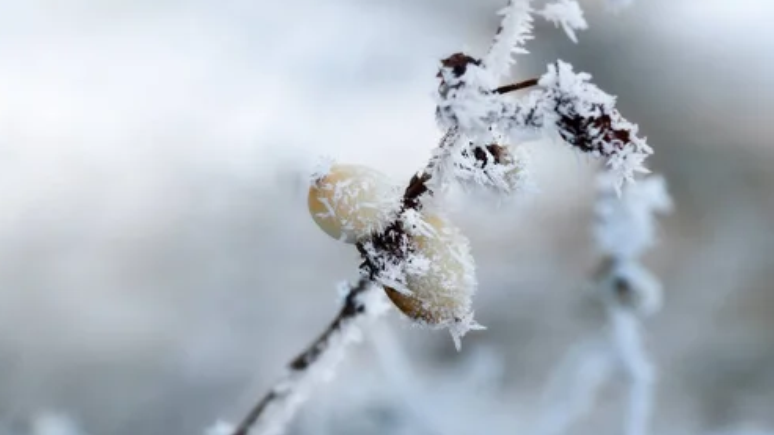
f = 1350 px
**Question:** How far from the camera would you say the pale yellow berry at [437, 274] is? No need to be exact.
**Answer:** ~12 cm

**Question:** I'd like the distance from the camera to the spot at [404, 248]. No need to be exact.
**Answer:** ~12 cm

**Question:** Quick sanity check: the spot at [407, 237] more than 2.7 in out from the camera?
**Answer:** Yes

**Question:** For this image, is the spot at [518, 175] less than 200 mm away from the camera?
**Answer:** Yes

